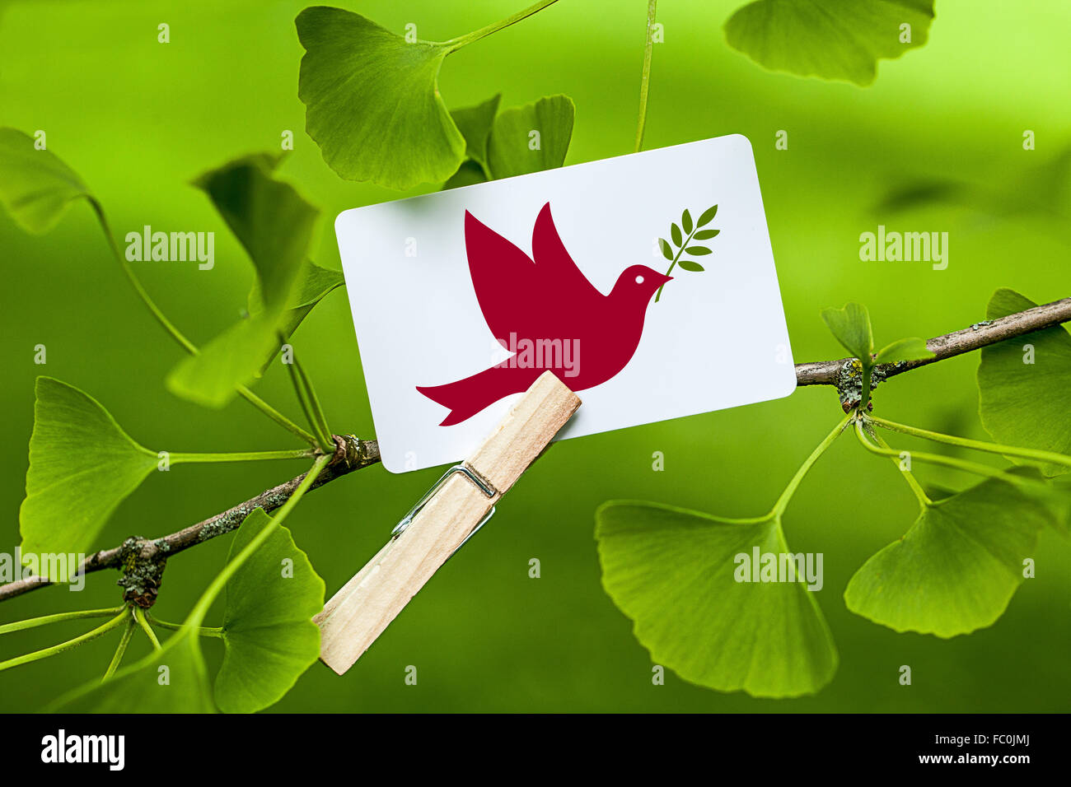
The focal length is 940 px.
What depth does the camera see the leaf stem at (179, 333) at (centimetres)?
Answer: 19
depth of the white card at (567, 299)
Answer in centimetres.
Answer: 21
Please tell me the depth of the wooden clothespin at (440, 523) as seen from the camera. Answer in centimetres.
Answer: 19
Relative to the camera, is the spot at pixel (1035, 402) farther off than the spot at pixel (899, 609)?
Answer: Yes
